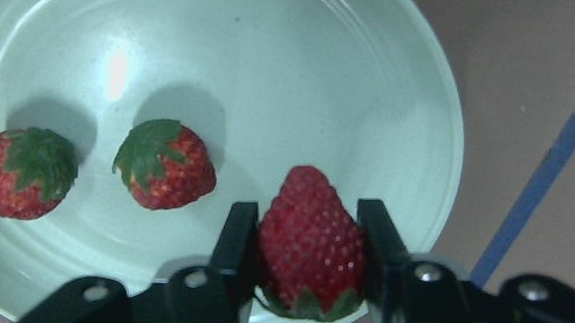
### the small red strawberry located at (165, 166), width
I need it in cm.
Approximately 2.9 cm

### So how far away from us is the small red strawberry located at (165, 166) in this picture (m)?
Approximately 0.181 m

